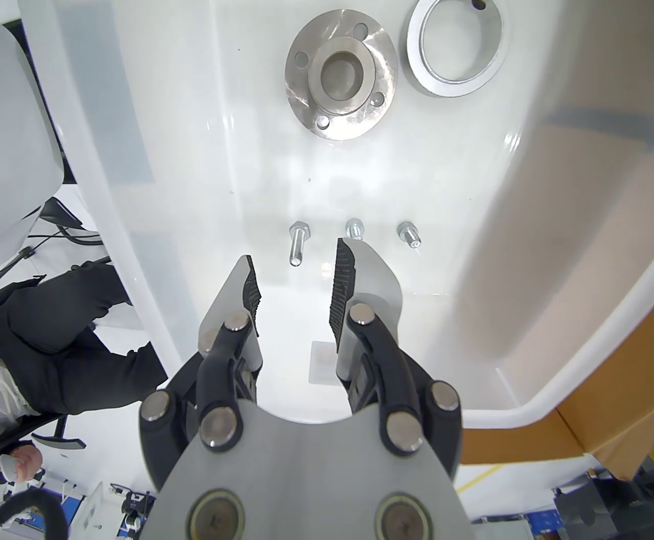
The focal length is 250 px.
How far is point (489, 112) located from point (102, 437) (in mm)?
3602

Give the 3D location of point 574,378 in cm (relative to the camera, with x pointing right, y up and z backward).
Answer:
(12.2, -5.5, -10.3)

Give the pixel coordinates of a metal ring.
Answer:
[452, 49]

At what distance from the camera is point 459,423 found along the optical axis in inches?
2.46

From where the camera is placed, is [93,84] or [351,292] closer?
[93,84]

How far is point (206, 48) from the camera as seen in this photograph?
122mm

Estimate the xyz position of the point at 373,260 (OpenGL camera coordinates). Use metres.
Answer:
(0.025, 0.000, -0.107)

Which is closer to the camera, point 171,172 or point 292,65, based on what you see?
point 292,65

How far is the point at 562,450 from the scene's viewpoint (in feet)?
0.83

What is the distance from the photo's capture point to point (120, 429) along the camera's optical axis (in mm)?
2106

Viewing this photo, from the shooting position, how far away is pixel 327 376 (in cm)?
14.8

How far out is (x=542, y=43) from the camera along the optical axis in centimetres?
10.7

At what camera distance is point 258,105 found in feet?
0.45

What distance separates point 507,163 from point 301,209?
0.433ft

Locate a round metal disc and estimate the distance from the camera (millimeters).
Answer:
(342, 76), 112 millimeters

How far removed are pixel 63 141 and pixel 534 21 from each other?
199 millimetres

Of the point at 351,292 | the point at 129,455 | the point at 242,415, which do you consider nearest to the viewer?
the point at 242,415

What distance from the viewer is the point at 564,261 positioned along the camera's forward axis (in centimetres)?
10.9

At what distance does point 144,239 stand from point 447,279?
19.8cm
